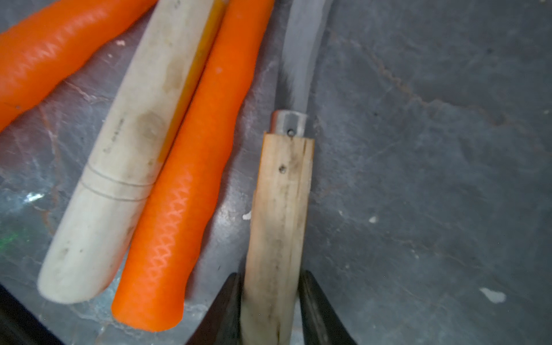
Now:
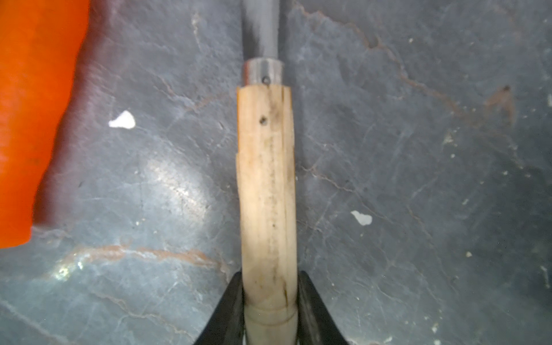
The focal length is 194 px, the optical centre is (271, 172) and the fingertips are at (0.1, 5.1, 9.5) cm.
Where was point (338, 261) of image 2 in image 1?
[467, 340]
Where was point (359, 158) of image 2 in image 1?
[487, 235]
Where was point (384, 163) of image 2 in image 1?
[519, 238]
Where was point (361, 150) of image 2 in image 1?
[489, 227]
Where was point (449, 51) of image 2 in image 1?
out of view
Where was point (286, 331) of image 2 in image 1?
out of view
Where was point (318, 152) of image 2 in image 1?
[440, 231]
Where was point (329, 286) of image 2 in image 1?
out of view
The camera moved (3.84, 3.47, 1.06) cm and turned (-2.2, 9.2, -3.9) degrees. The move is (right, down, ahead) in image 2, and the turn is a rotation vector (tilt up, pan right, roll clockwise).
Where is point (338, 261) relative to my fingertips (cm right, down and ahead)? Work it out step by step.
In image 1: (467, 340)
Lens distortion: small
Without the rotation = (467, 340) rotated by (2.2, -9.2, 3.9) degrees = (399, 318)
Parallax in x = 399 - 338 = 61 px
Pixels from centre = 399 - 271 = 128 px
Depth = (focal length * move right - pixels from centre * move ahead) / parallax = (194 * 3.84 - 128 * 1.06) / 61 = (744.96 - 135.68) / 61 = 609.28 / 61 = 10.0 cm
Right of the camera ~ 3.5 cm
Down from the camera ~ 4.3 cm
Offset = (right, down, depth) - fingertips = (3.5, 4.3, 10.0) - (0.1, 5.1, 9.5) = (3.4, -0.8, 0.5) cm
Between the fingers? maybe
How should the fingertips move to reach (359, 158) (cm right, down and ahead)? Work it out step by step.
In image 1: (487, 235)
Lens distortion: small
Without the rotation = (487, 235) rotated by (2.2, -9.2, 3.9) degrees = (422, 230)
Parallax in y = 230 - 158 = 72 px
Pixels from centre = 230 - 172 = 58 px
Depth = (focal length * move down - pixels from centre * move ahead) / parallax = (194 * 3.47 - 58 * 1.06) / 72 = (673.18 - 61.48) / 72 = 611.7 / 72 = 8.5 cm
Right of the camera = (x - centre x) * depth / focal length = (359 - 271) * 8.5 / 194 = 3.9 cm
Down from the camera = (y - centre y) * depth / focal length = (158 - 172) * 8.5 / 194 = -0.6 cm
Offset = (right, down, depth) - fingertips = (3.9, -0.6, 8.5) - (0.1, 5.1, 9.5) = (3.8, -5.7, -1.0) cm
Between the fingers? no
